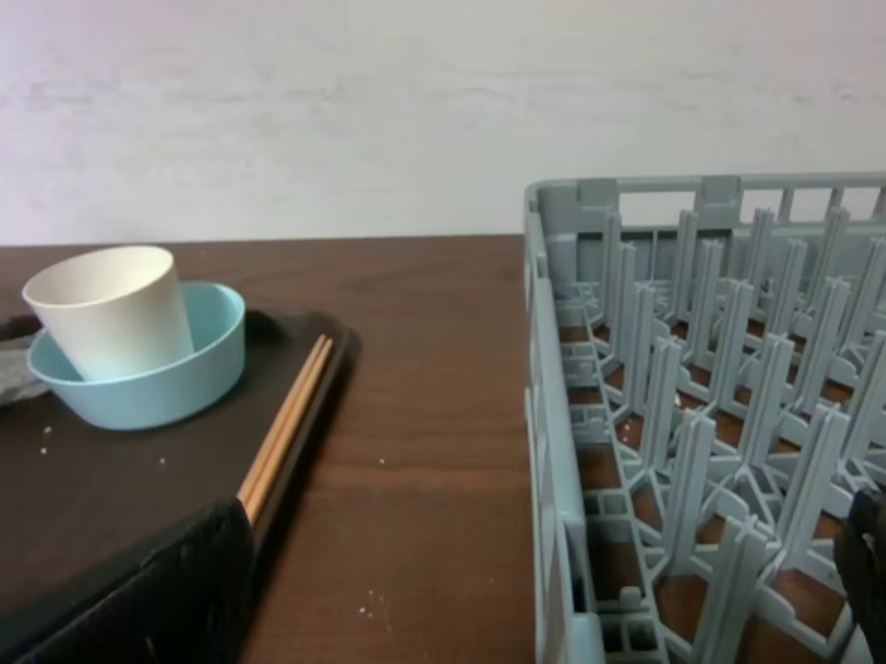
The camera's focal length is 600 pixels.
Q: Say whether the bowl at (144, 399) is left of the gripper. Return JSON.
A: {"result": true}
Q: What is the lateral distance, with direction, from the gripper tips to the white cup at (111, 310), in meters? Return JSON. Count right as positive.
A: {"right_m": -0.230}
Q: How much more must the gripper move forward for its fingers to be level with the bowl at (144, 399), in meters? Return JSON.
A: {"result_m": 0.222}
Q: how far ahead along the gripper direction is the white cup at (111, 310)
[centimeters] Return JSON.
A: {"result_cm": 22.3}
